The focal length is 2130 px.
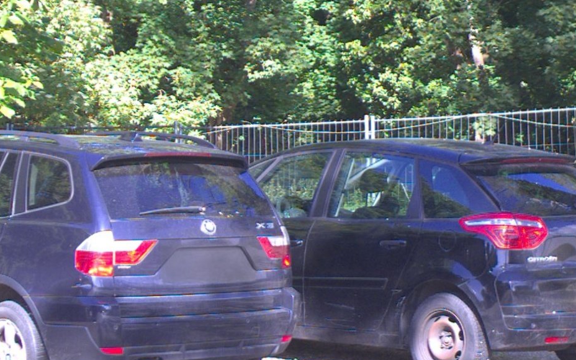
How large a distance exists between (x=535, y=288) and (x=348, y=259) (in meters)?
1.60

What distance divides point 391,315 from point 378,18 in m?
25.6

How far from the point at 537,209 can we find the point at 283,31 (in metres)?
23.9

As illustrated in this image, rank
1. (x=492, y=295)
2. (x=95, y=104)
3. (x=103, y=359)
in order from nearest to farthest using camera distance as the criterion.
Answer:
(x=103, y=359)
(x=492, y=295)
(x=95, y=104)

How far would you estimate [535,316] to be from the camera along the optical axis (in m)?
14.0

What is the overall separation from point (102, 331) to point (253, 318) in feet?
3.20

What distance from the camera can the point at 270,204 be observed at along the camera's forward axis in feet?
42.2

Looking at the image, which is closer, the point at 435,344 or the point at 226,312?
the point at 226,312

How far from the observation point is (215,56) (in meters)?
36.5

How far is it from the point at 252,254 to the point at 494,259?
2247 mm

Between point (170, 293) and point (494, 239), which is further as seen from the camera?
point (494, 239)

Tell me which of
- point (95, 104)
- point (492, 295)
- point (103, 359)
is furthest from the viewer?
point (95, 104)

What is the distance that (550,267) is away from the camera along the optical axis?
14150 millimetres

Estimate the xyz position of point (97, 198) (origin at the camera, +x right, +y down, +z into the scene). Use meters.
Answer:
(-1.11, 0.11, 12.34)

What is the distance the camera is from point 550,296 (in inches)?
553

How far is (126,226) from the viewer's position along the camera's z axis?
39.8 ft

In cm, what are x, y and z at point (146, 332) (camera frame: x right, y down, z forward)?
(-81, 87, 1217)

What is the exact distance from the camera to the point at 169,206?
1259cm

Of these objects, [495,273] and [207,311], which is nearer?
[207,311]

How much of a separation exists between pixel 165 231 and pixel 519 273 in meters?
2.93

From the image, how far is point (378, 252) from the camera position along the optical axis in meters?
14.8

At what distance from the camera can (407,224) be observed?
48.5 ft

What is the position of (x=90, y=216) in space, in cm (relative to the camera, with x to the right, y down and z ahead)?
(-113, 21, 1212)
